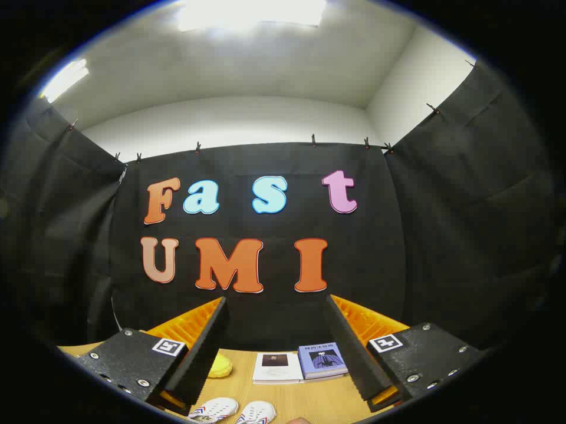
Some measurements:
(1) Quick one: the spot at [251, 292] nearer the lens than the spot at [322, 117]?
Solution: Yes
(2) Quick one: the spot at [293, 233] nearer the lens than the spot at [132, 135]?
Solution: Yes
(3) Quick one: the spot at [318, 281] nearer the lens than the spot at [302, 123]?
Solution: Yes
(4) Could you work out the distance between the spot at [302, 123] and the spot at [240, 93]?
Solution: Around 1.04 meters.
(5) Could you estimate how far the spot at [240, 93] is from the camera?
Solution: About 2.09 meters from the camera.
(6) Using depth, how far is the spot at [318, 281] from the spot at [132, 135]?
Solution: Approximately 2.77 meters.
